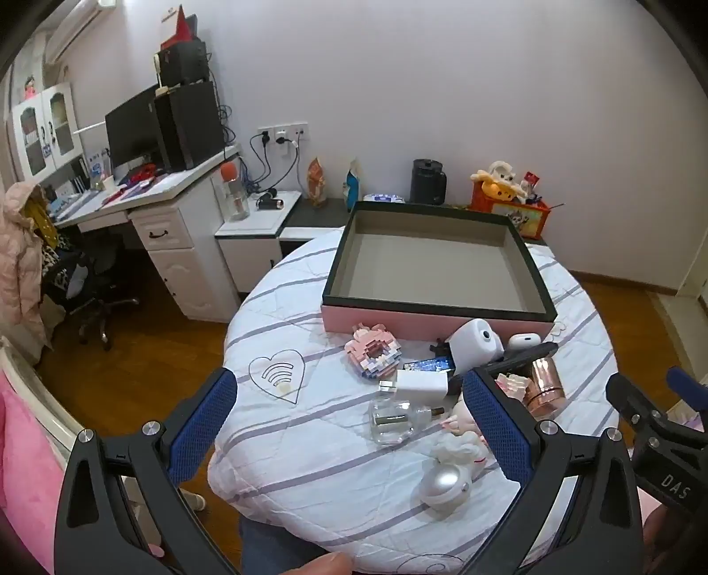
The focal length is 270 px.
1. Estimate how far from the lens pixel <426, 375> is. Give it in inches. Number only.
9.7
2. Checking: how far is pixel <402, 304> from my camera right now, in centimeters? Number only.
28.5
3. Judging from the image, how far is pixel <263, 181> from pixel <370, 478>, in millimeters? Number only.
1378
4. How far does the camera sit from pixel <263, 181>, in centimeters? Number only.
127.7
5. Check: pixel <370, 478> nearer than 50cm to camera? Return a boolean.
true
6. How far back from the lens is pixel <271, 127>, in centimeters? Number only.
108.1
